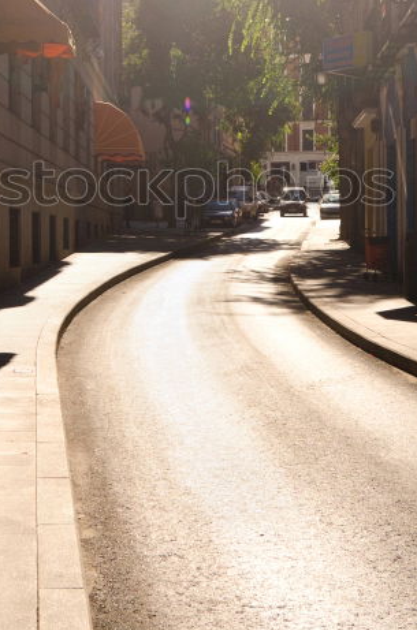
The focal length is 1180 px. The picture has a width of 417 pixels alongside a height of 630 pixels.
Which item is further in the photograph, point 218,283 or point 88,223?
point 88,223

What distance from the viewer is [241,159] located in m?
76.4

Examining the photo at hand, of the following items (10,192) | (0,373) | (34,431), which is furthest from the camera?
(10,192)

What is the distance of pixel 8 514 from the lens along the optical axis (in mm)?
5831

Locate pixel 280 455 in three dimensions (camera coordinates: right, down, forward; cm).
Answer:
(47, 92, 792)

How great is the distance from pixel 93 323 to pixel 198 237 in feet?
97.2

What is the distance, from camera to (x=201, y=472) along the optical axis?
295 inches

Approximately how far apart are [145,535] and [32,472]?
0.99 m

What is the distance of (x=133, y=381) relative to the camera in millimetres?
11424

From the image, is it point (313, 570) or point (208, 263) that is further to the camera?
point (208, 263)

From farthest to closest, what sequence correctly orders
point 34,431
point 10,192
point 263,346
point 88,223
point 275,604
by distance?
point 88,223 → point 10,192 → point 263,346 → point 34,431 → point 275,604

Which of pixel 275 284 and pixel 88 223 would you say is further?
pixel 88 223

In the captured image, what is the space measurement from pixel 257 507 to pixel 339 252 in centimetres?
3038

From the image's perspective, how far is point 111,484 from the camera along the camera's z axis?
7283 millimetres

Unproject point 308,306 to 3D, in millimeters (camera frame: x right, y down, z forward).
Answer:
(1639, -145, 19597)

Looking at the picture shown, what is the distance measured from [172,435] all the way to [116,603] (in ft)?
12.1

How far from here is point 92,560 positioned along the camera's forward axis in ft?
18.7

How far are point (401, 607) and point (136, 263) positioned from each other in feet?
79.4

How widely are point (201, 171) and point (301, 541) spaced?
55.4m

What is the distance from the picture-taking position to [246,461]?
7.76m

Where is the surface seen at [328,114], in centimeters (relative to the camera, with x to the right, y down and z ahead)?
(400, -666, 3892)

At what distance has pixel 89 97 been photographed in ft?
132

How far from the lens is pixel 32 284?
22621mm
